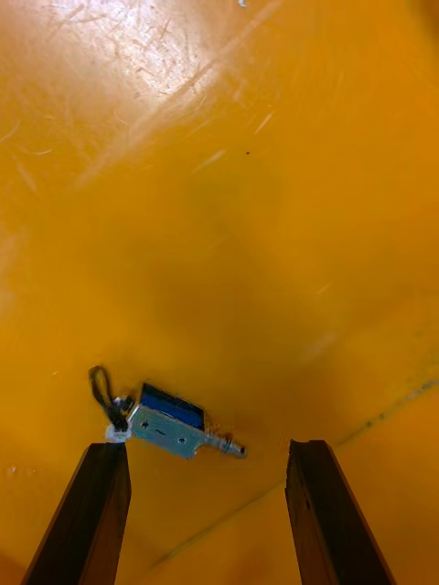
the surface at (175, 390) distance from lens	14.6 centimeters.
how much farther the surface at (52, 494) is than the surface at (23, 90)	5.0 centimeters.
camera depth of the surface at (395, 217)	13.0 centimeters.
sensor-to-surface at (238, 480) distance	16.3 centimeters.
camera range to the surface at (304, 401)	15.2 centimeters.
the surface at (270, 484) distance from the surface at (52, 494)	9.8 centimeters.
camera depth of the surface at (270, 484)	16.5 centimeters.
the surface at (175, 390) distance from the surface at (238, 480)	5.6 centimeters.
